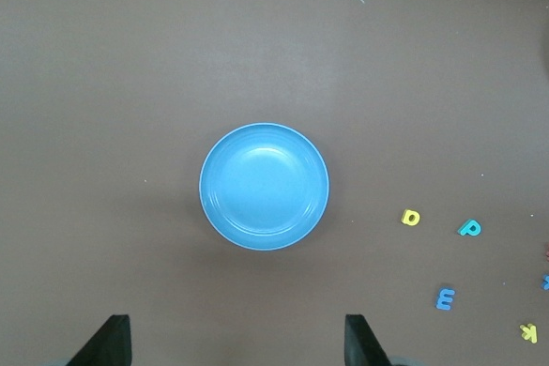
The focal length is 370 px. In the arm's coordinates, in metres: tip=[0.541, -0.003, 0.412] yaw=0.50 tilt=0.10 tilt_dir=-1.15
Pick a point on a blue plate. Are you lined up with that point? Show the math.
Blue plate: at (264, 186)
Where the gripper would land: (257, 175)
Error right in the image ≈ 0.011 m
Error up in the image ≈ -0.016 m
Image right, in the arm's axes = (cos(yaw), sin(yaw)) = (cos(0.50), sin(0.50)) = (0.878, 0.479)
Image up, in the arm's axes = (-sin(yaw), cos(yaw)) = (-0.479, 0.878)
Move = error right × image right + error up × image up = 0.011 × (0.878, 0.479) + (-0.016) × (-0.479, 0.878) = (0.017, -0.009) m
Target = tip + move = (0.541, -0.003) + (0.017, -0.009) = (0.558, -0.012) m
Length of the move = √(0.017² + (-0.009)²) = 0.019 m
Lined up (within 0.02 m)? 0.019 < 0.02, so yes
